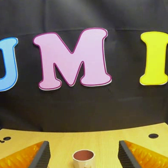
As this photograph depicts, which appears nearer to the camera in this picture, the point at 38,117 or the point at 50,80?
the point at 50,80

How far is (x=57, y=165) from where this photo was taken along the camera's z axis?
18.15 inches

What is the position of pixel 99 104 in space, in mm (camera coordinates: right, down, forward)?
(78, 121, 702)

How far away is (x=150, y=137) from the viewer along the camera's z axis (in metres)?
0.59

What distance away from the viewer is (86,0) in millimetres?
581

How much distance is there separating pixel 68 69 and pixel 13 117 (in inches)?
19.43

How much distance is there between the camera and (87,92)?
683mm

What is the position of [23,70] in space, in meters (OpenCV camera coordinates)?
(-0.305, -0.078, 0.649)

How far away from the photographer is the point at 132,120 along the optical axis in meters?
0.73

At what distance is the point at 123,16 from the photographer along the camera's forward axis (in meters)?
0.59

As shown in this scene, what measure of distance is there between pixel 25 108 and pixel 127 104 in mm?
561

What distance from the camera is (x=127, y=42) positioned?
2.052 feet

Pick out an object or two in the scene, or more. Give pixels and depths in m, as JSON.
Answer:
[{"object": "cup", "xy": [84, 162], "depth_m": 0.364}, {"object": "desktop", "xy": [107, 130], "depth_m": 0.749}]

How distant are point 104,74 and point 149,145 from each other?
1.440ft

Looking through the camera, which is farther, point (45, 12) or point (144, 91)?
point (144, 91)

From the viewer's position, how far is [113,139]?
636mm

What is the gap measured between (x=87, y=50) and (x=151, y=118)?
0.56m
